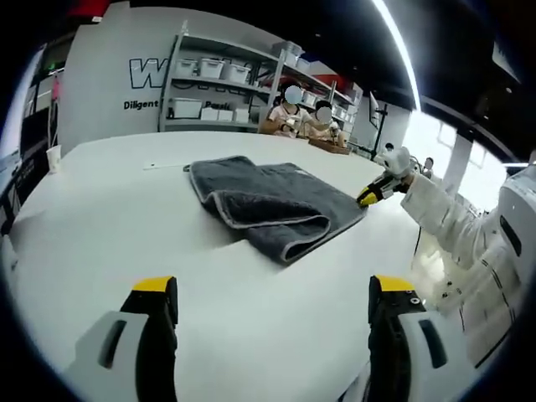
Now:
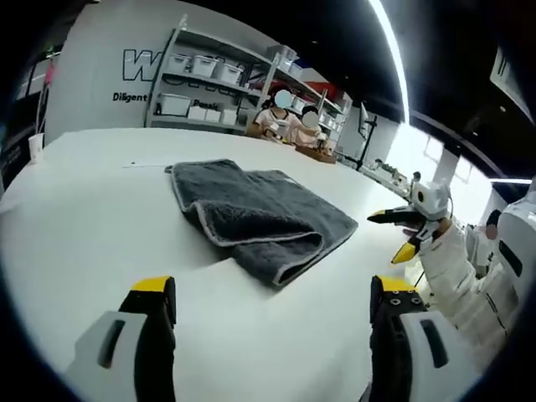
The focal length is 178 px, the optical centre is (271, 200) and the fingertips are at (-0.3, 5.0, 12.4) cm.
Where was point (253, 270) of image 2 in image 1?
[263, 248]
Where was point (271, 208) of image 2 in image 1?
[281, 195]
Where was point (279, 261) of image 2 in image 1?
[286, 239]
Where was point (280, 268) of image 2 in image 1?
[287, 244]
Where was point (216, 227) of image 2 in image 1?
[231, 212]
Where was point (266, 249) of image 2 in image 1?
[275, 230]
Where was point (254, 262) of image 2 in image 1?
[263, 241]
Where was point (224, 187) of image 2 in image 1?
[239, 180]
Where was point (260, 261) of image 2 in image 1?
[268, 240]
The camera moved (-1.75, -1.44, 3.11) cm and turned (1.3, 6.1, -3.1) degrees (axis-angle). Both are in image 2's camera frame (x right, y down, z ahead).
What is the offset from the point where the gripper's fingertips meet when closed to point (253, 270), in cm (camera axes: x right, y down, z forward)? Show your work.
In image 1: (263, 248)
Lens distortion: too large to triangulate
Depth ≈ 20.3 cm
Right of the camera ≈ -2.2 cm
Down from the camera ≈ 8.4 cm
Offset = (right, down, depth) - fingertips = (-2.2, 8.4, 20.3) - (-0.3, 5.0, 12.4) = (-1.9, 3.4, 7.9) cm
Between the fingers? no
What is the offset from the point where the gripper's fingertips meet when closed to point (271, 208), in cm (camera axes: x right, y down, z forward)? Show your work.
In image 1: (281, 195)
Lens distortion: small
With the camera's turn undone = (281, 195) rotated by (-1.3, -6.1, 3.1) degrees = (262, 199)
Parallax in x = 262 - 271 = -9 px, too small to triangulate
Depth ≈ 34.1 cm
Right of the camera = (x - centre x) * depth / focal length = (271 - 271) * 34.1 / 178 = 0.0 cm
Down from the camera = (y - centre y) * depth / focal length = (208 - 200) * 34.1 / 178 = 1.5 cm
Offset = (right, down, depth) - fingertips = (0.0, 1.5, 34.1) - (-0.3, 5.0, 12.4) = (0.3, -3.5, 21.7) cm
Between the fingers? no
